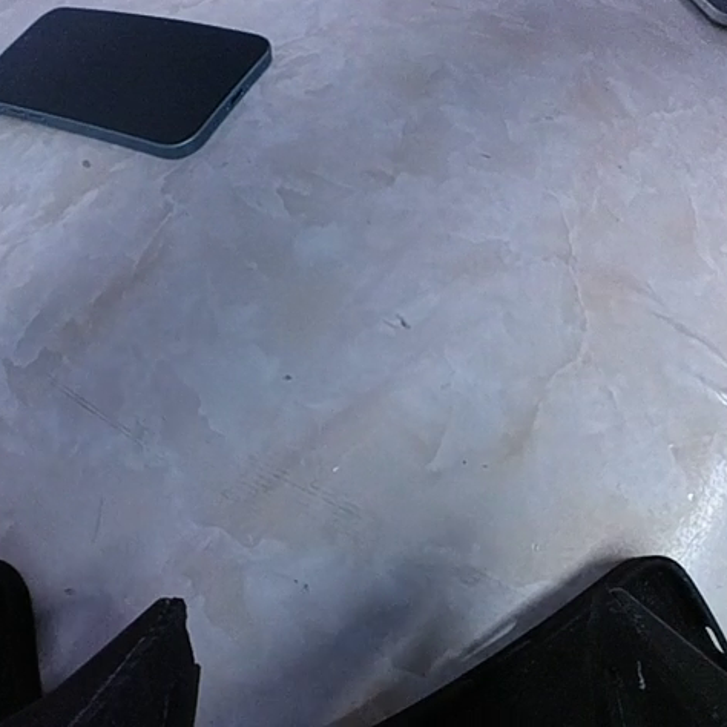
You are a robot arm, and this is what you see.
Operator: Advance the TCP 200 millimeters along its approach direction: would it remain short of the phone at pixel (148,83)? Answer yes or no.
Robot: No.
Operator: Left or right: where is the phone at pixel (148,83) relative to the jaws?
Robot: left
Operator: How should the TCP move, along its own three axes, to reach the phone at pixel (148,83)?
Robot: Left: 96 millimeters, up: 106 millimeters, forward: 154 millimeters.
